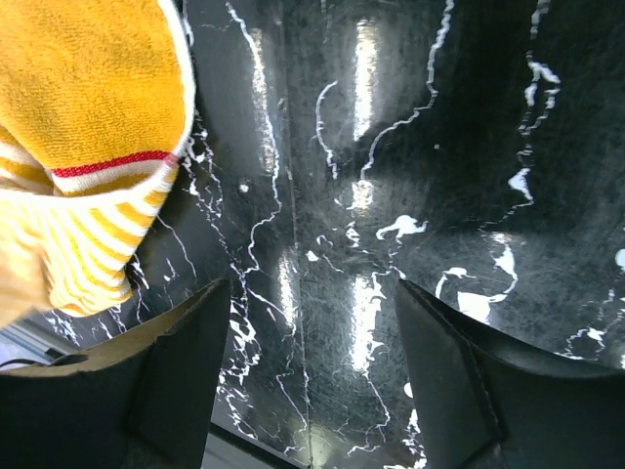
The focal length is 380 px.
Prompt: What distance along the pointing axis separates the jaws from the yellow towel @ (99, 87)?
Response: 3.3 inches

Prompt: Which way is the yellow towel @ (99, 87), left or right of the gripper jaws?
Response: left

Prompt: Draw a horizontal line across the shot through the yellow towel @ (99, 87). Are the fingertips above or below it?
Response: below

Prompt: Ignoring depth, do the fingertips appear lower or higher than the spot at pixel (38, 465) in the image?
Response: higher

